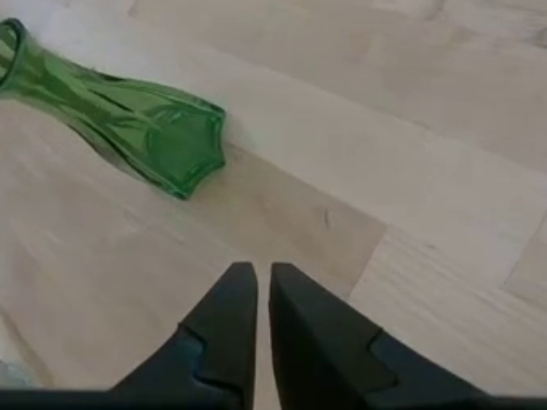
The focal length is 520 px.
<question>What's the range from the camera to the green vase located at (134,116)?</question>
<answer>about 258 mm</answer>
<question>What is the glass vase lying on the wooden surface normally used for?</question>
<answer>It is normally used for holding flowers.</answer>
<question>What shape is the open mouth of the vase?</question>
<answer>Round</answer>
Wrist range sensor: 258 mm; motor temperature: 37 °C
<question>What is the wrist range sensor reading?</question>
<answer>258 mm</answer>
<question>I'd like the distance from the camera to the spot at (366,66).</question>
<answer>about 262 mm</answer>
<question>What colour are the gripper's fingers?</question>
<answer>The gripper's fingers are black.</answer>
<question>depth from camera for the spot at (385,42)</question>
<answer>about 260 mm</answer>
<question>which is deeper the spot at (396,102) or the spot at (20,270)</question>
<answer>the spot at (20,270)</answer>
